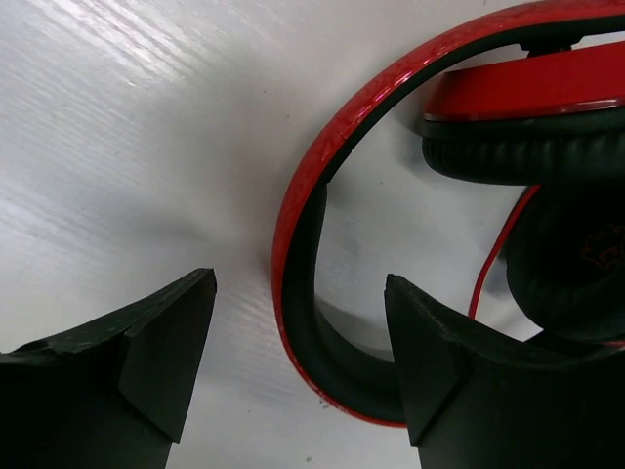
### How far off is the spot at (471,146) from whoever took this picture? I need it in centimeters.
12.7 centimeters

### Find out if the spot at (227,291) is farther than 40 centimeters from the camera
no

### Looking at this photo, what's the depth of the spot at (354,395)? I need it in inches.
6.6 inches

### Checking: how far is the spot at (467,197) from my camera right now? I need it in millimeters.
196 millimeters

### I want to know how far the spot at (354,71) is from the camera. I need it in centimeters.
16.2 centimeters

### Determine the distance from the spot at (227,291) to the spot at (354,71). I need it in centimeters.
11.3 centimeters

